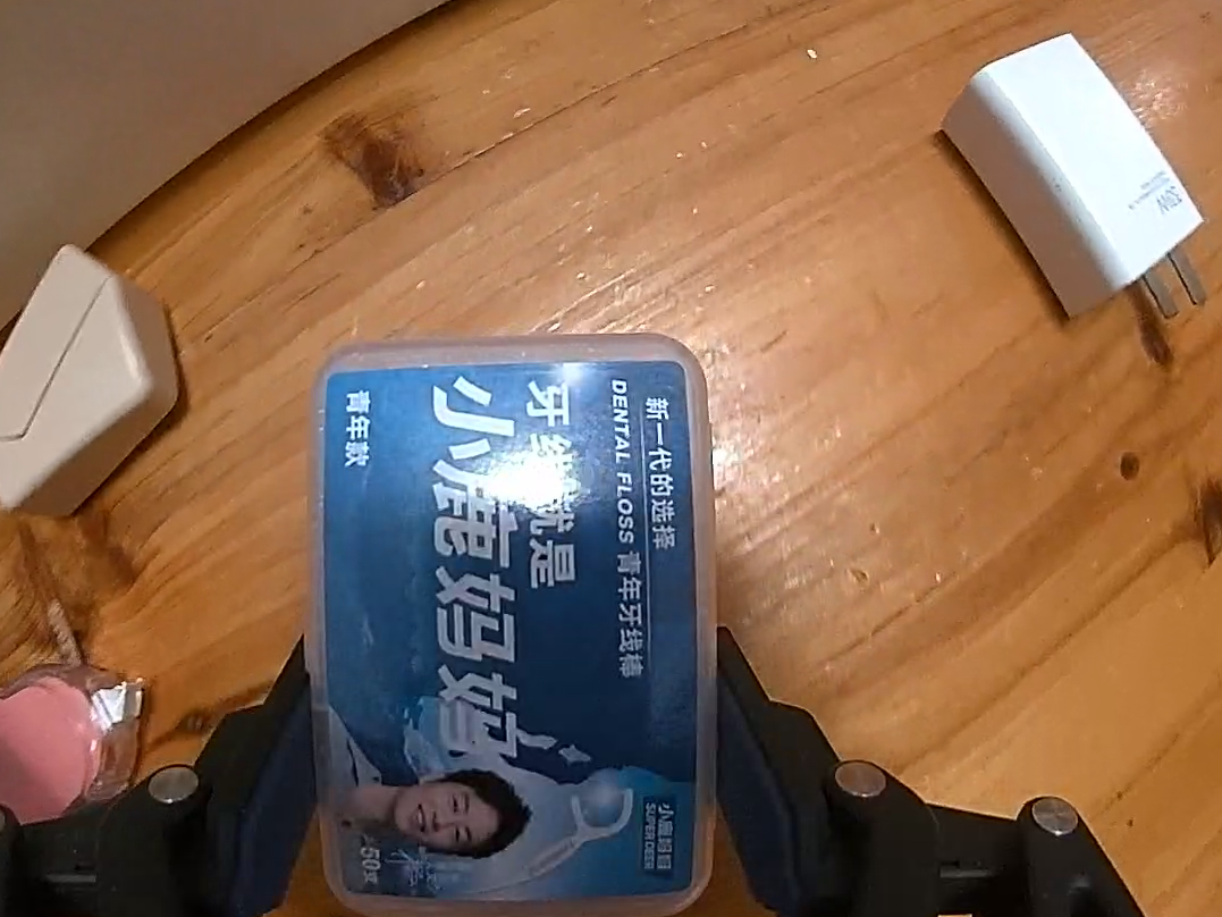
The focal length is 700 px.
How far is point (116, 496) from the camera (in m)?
0.131
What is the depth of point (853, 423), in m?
0.111
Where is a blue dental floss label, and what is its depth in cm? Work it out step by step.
Pixel: (511, 641)
Opposite edges: (311, 627), (713, 627)
Span in pixels = 713 − 311 = 402 px
Physical span ≈ 4.8 cm
Distance from the camera = focal length × physical span ÷ span in pixels = 700 × 4.8 ÷ 402 = 8.4 cm
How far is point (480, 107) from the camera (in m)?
0.127
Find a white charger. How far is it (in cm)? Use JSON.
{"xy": [1053, 140], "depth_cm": 8.5}
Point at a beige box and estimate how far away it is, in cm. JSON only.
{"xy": [83, 380], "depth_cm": 11.9}
